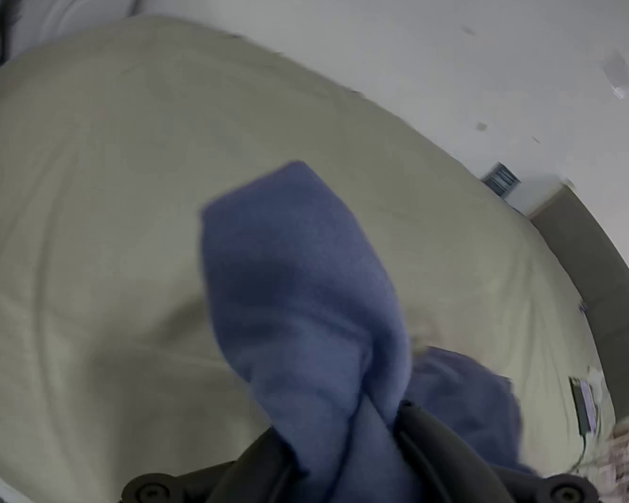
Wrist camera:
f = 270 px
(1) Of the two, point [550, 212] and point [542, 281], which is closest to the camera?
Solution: Point [542, 281]
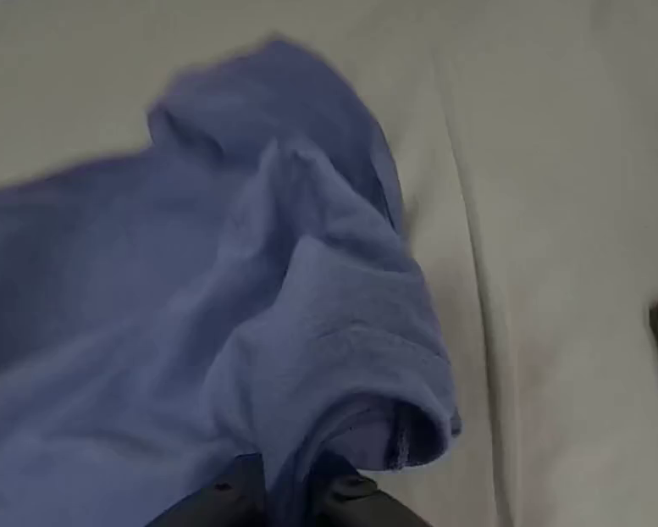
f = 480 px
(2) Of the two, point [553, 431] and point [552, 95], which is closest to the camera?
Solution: Point [553, 431]
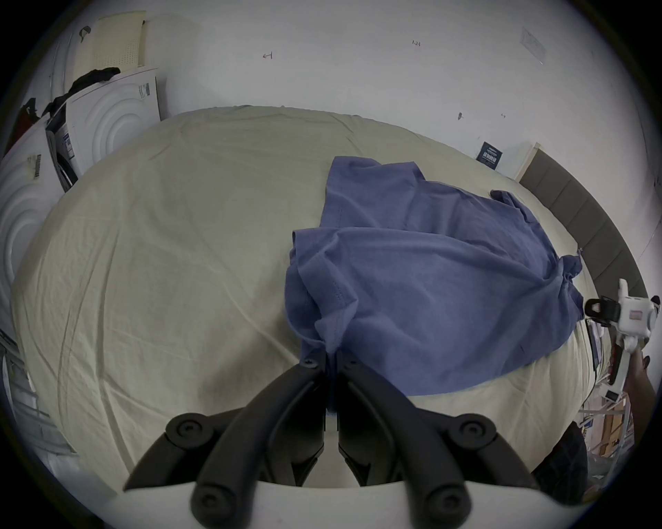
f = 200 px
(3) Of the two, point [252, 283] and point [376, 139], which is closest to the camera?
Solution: Point [252, 283]
